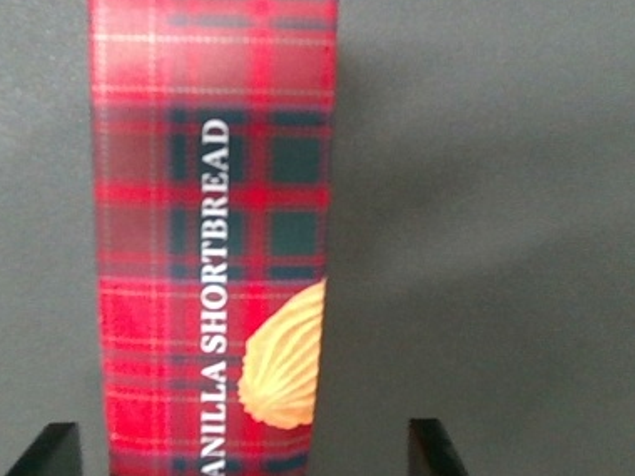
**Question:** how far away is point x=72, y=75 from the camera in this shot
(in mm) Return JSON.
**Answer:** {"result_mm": 196}

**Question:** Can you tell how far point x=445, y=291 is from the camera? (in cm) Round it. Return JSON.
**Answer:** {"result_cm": 22}

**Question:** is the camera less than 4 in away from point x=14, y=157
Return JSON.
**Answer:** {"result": false}

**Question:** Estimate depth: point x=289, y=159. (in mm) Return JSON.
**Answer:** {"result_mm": 106}

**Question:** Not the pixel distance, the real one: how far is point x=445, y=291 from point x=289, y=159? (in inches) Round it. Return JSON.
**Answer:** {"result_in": 5}

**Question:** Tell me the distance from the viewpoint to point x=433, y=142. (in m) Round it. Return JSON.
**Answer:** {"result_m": 0.21}

